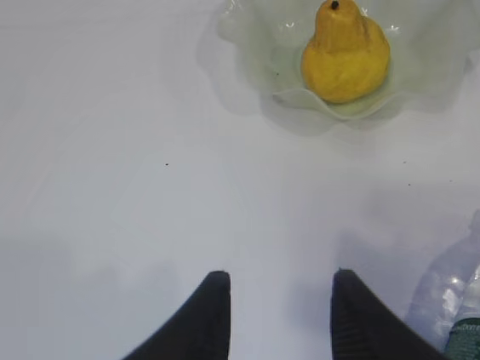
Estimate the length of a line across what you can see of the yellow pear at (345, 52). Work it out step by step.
Real size ≈ 6.6 cm
Endpoints: (310, 40), (387, 67)
Apparent size = √((387 - 310)² + (67 - 40)²) = 82 px
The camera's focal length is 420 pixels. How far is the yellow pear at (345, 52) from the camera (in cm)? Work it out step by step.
Depth = focal length × real size / apparent size = 420 × 6.6 / 82 = 33.8 cm
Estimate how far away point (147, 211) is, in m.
0.323
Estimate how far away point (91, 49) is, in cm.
41.5
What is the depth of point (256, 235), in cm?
31.1
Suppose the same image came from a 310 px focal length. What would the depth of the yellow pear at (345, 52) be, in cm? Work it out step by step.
Depth = focal length × real size / apparent size = 310 × 6.6 / 82 = 25.0 cm
